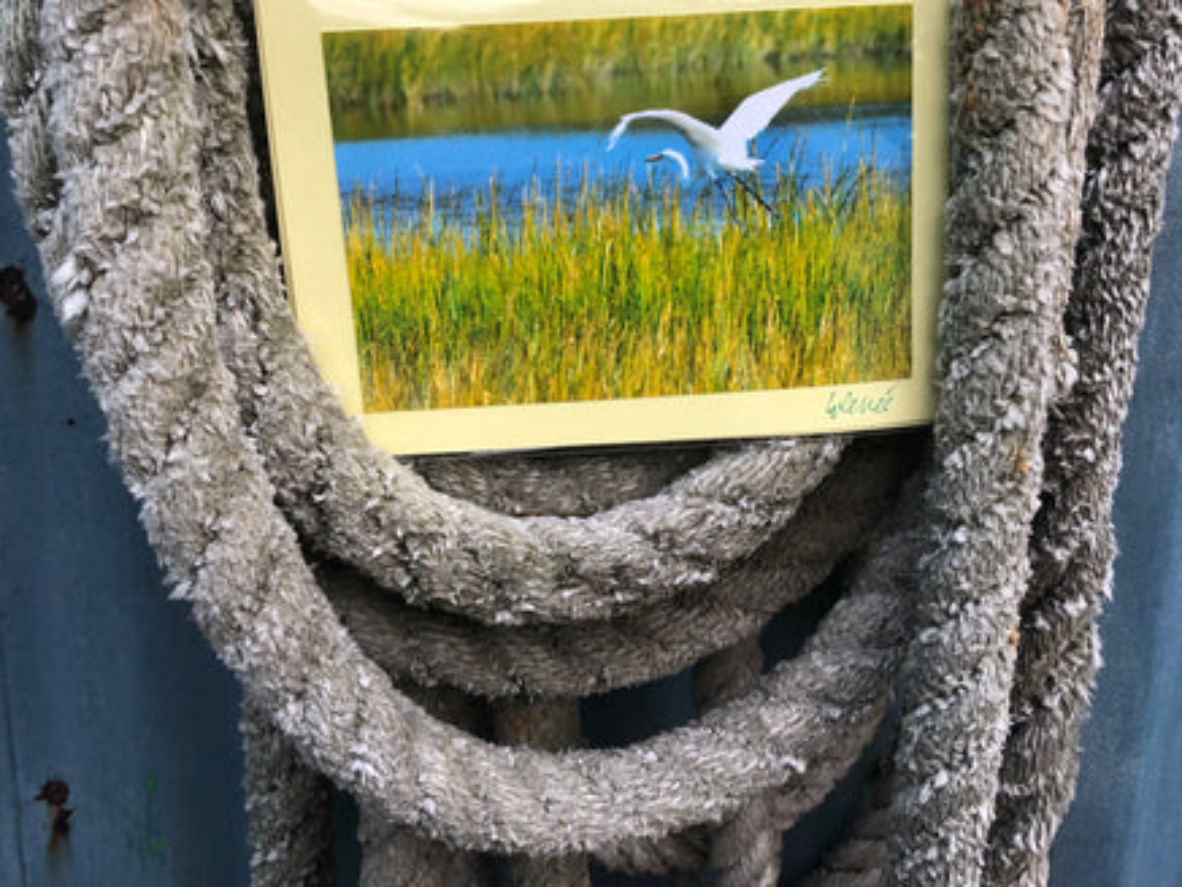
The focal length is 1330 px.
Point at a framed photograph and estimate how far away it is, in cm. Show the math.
Position in the image: (615, 182)
Endpoints: (274, 177), (945, 187)
Size in pixels = √((945 − 274)² + (187 − 177)²) = 671 px
Actual size ≈ 17.2 cm
Depth = focal length × actual size / size in pixels = 1330 × 17.2 / 671 = 34.1 cm
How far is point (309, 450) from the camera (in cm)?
33.2
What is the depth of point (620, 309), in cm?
35.0
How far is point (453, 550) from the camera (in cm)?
33.7
